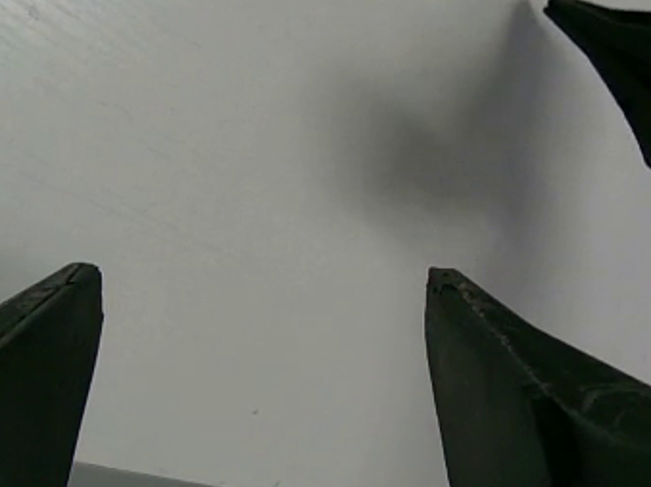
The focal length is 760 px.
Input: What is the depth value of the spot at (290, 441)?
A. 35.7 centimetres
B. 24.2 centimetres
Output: A
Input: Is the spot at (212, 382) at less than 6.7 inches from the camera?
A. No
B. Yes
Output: A
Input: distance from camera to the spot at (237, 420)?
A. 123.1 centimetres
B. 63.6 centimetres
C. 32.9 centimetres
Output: C
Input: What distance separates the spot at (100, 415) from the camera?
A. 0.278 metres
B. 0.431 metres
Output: A
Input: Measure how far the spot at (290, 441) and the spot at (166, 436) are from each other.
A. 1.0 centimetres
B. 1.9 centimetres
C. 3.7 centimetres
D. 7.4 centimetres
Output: D
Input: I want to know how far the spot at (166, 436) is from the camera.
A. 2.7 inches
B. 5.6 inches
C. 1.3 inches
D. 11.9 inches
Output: D
